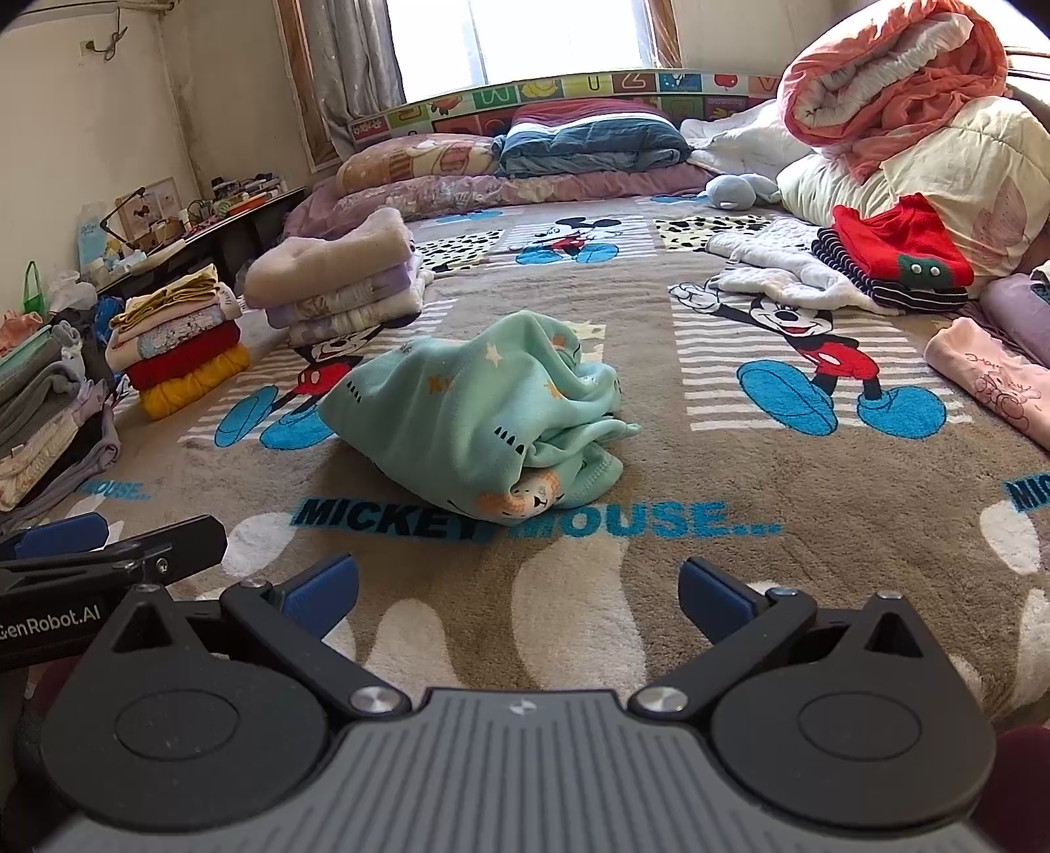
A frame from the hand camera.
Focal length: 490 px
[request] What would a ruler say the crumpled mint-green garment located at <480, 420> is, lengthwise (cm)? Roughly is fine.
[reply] 20 centimeters
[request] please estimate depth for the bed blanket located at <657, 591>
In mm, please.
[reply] 270 millimeters
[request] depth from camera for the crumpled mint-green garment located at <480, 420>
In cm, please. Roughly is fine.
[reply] 28 centimeters
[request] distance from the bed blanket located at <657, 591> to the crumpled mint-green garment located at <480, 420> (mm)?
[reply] 144 millimeters
